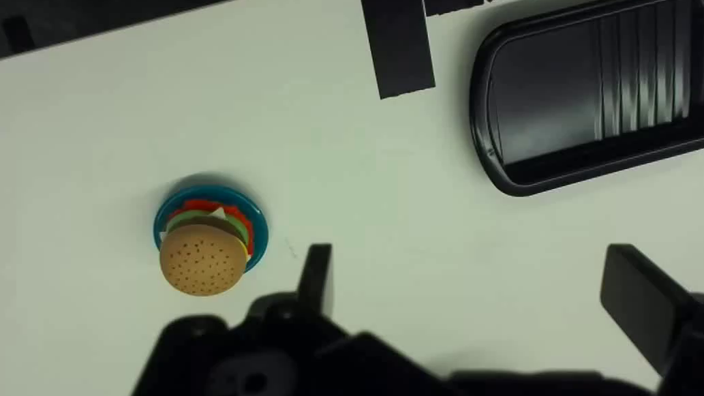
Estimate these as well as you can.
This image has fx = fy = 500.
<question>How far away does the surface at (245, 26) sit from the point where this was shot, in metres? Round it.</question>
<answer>0.41</answer>
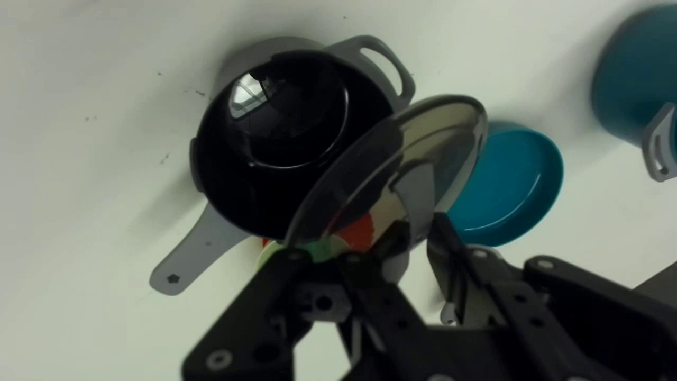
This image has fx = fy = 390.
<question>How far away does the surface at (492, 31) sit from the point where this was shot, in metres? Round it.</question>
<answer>0.29</answer>
